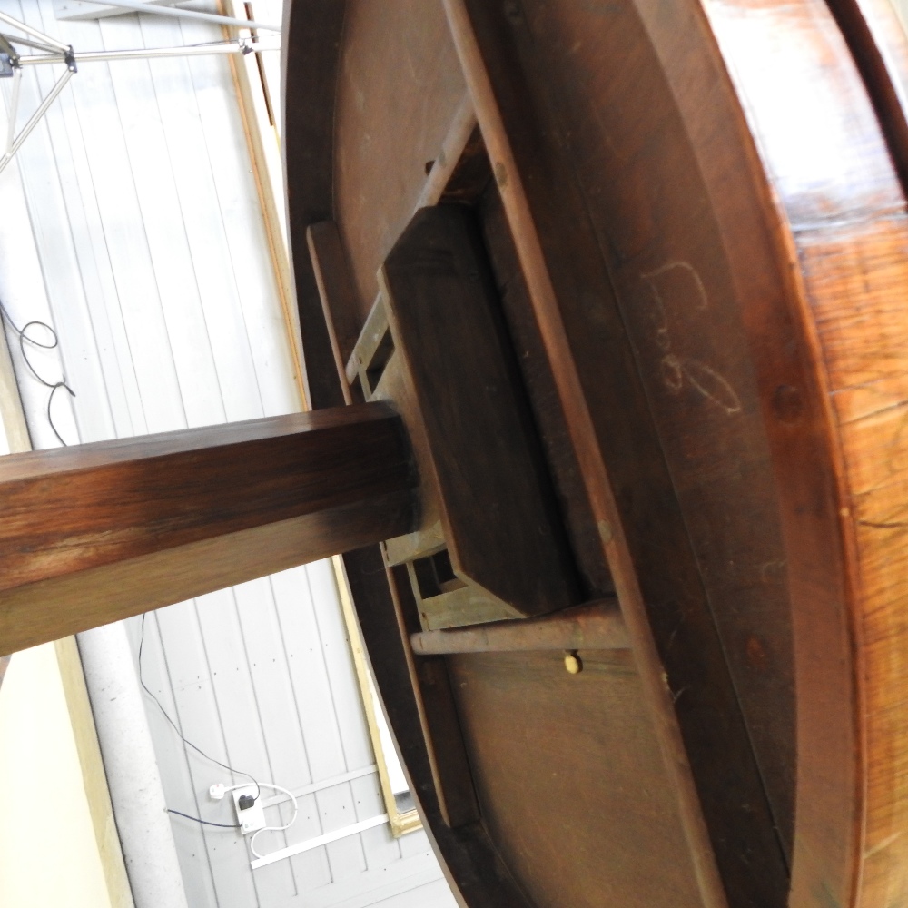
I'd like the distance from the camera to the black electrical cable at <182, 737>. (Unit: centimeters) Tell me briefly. 286 centimetres.
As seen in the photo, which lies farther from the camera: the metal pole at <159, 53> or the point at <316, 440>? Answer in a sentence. The metal pole at <159, 53> is more distant.
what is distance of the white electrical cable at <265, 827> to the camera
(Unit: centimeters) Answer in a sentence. The white electrical cable at <265, 827> sits about 287 centimetres away.
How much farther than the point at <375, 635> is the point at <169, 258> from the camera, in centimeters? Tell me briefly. Something like 121 centimetres.
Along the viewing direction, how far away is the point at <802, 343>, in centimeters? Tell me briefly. Maybe 119 centimetres.
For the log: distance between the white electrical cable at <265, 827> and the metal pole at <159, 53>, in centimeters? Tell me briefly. Estimated: 197 centimetres.
